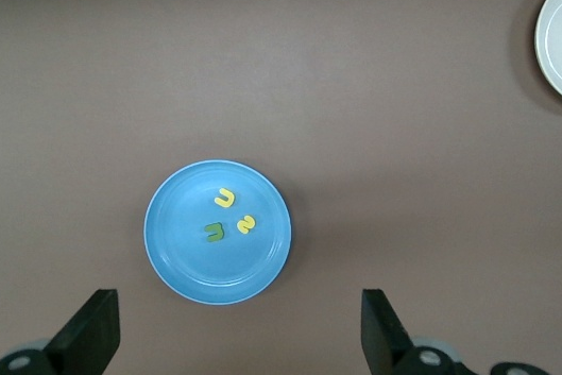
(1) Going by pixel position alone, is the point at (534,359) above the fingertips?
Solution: No.
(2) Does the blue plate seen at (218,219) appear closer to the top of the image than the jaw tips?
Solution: Yes.
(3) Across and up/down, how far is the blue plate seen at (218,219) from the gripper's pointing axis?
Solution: Shift 59 mm left and 80 mm down.
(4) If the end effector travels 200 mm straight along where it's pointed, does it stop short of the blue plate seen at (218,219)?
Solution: Yes
